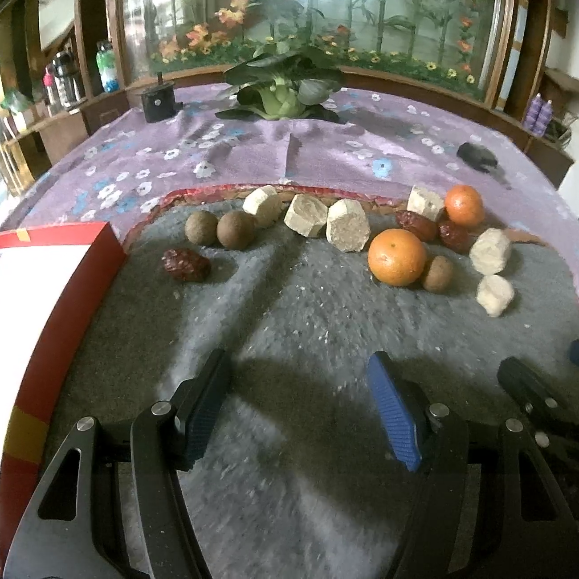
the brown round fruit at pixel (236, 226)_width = 2.2 cm.
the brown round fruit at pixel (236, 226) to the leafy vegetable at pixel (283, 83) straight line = 25.2 cm.
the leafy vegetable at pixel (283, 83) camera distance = 27.2 cm.
